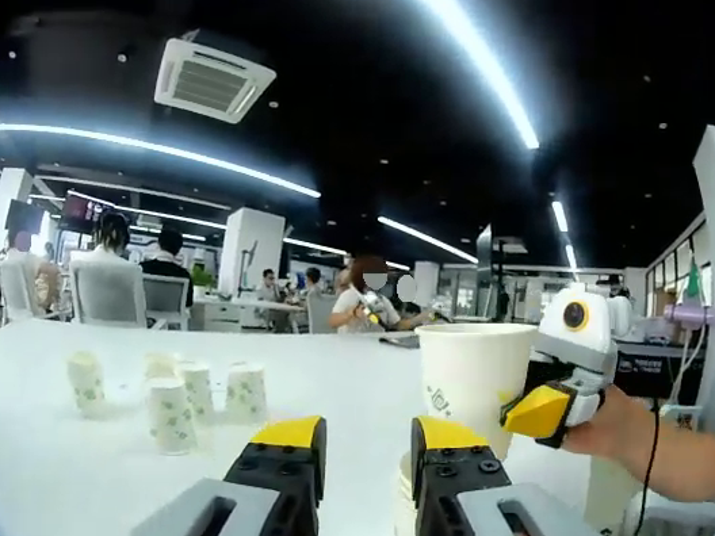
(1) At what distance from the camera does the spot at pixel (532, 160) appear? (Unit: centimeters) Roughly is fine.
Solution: 266
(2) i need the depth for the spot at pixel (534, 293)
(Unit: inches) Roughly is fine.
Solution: 180
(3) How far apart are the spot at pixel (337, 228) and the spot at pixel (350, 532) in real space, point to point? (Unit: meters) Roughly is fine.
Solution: 5.71
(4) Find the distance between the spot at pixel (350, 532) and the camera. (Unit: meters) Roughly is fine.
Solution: 0.16
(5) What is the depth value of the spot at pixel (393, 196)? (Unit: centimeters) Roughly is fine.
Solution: 438
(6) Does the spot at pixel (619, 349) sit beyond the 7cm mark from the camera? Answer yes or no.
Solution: Yes
